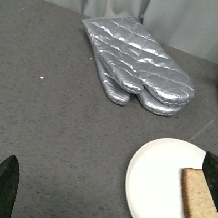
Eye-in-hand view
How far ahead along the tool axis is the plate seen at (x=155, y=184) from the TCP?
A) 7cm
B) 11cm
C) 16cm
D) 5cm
C)
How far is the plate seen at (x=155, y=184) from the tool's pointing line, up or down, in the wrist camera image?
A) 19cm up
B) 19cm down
B)
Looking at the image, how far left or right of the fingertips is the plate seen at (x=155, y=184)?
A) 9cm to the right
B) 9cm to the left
A)
